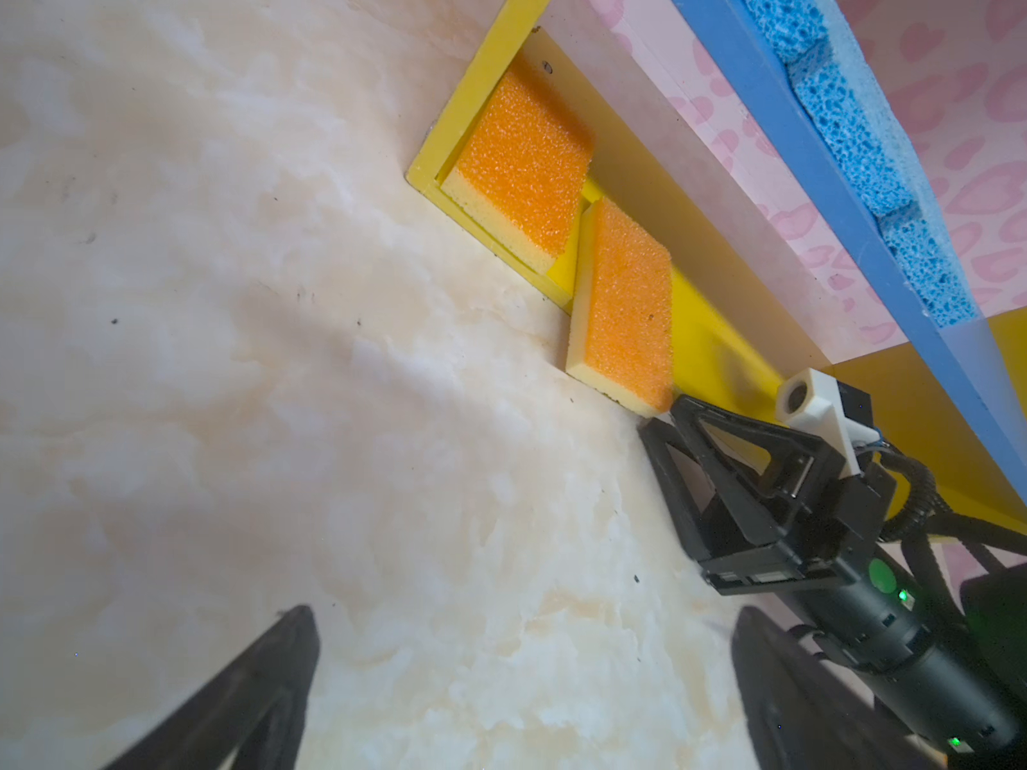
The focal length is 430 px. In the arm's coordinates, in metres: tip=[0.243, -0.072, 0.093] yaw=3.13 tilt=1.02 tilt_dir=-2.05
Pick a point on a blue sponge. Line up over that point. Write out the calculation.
Blue sponge: at (804, 27)
Where the gripper would land: (373, 612)
Error right in the image ~ 0.074 m
Error up in the image ~ 0.178 m
Image right, in the arm's axes = (cos(yaw), sin(yaw)) = (cos(3.13), sin(3.13)) = (-1.000, 0.012)
Image up, in the arm's axes = (-sin(yaw), cos(yaw)) = (-0.012, -1.000)
Move = error right * image right + error up * image up = 0.074 * (-1.000, 0.012) + 0.178 * (-0.012, -1.000) = (-0.076, -0.177) m
Goal = tip + move = (0.243, -0.072) + (-0.076, -0.177) = (0.167, -0.249) m
Distance to move = sqrt((-0.076)**2 + (-0.177)**2) = 0.193 m
Lined up before moving (within 0.02 m)? 0.193 >= 0.02, so no
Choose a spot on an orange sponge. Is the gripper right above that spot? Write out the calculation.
Orange sponge: at (518, 174)
Where the gripper would land: (373, 612)
Error right in the image ~ 0.039 m
Error up in the image ~ 0.194 m
Image right, in the arm's axes = (cos(yaw), sin(yaw)) = (cos(3.13), sin(3.13)) = (-1.000, 0.012)
Image up, in the arm's axes = (-sin(yaw), cos(yaw)) = (-0.012, -1.000)
Move = error right * image right + error up * image up = 0.039 * (-1.000, 0.012) + 0.194 * (-0.012, -1.000) = (-0.041, -0.194) m
Goal = tip + move = (0.243, -0.072) + (-0.041, -0.194) = (0.202, -0.266) m
Distance to move = sqrt((-0.041)**2 + (-0.194)**2) = 0.198 m
Lined up (within 0.02 m)? 0.198 >= 0.02, so no
